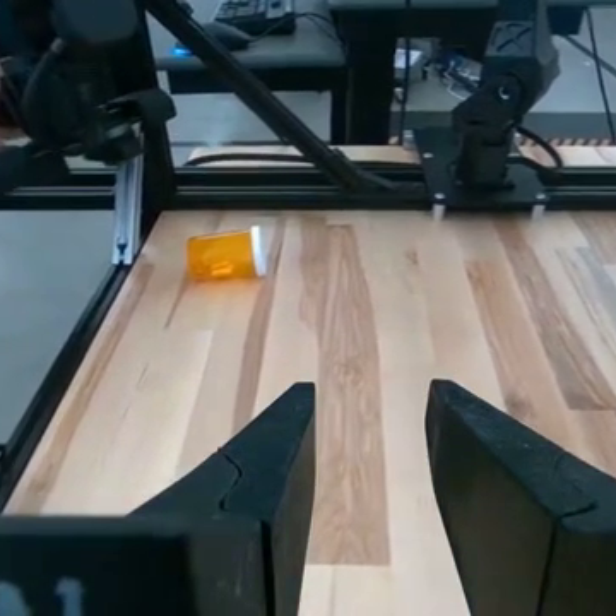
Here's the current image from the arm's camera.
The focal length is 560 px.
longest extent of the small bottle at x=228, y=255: 3 inches.
